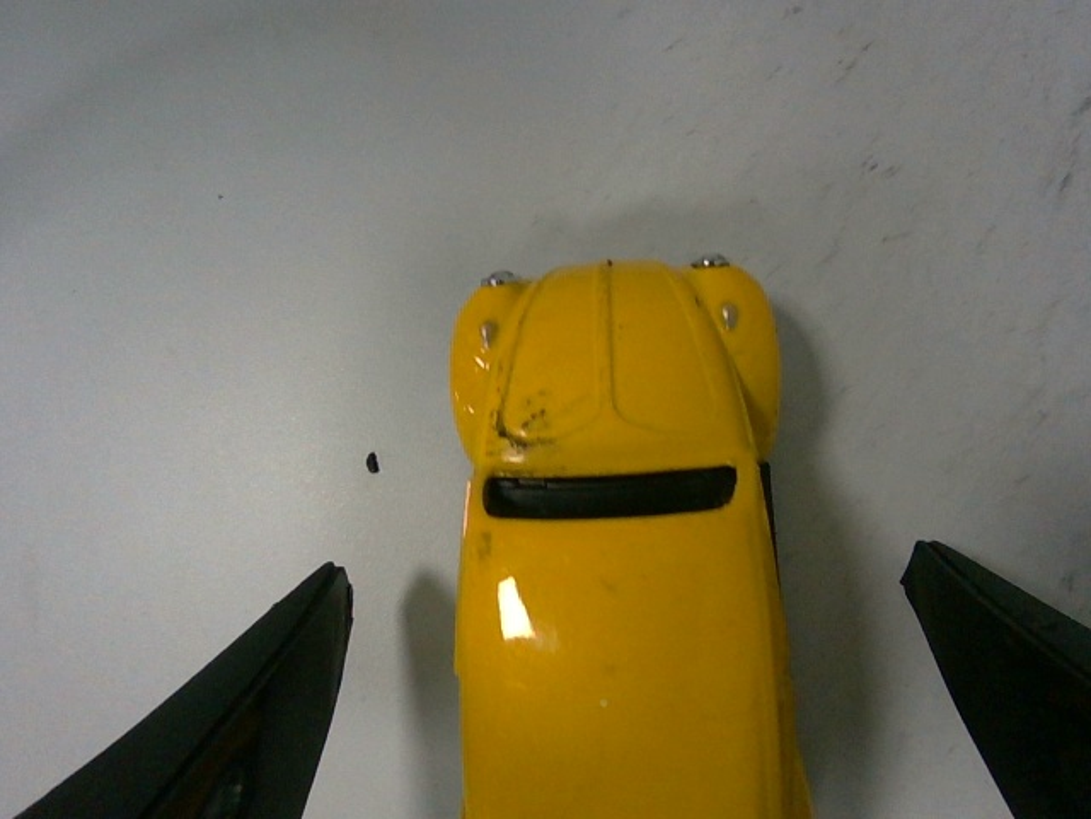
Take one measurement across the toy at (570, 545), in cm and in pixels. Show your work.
Physical span ~ 3.9 cm
Edge pixels: (462, 551), (773, 536)
Span in pixels = sqrt((773 - 462)**2 + (551 - 536)**2) = 311 px
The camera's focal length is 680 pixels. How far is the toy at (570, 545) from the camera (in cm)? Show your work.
Depth = focal length * physical span / span in pixels = 680 * 3.9 / 311 = 8.5 cm
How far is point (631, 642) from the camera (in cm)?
7.7
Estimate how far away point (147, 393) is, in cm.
13.1
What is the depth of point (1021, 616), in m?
0.080
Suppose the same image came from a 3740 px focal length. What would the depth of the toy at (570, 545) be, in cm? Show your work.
Depth = focal length * physical span / span in pixels = 3740 * 3.9 / 311 = 46.9 cm
